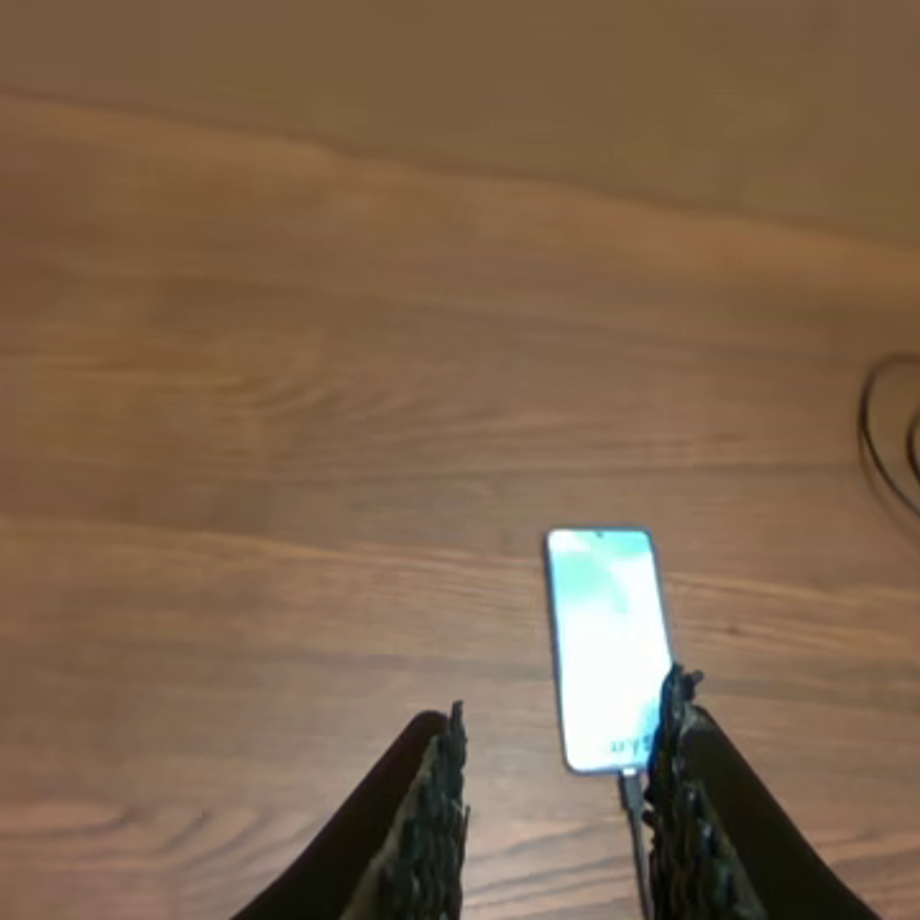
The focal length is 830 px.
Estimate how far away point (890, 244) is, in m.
0.803
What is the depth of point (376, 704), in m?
0.492
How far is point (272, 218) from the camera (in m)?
0.661
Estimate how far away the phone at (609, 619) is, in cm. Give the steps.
True size ≈ 15.5 cm
Edge pixels: (602, 531), (622, 770)
Apparent size = √((622 - 602)² + (770 - 531)²) = 240 px
Distance = focal length × true size / apparent size = 830 × 15.5 / 240 = 53.6 cm
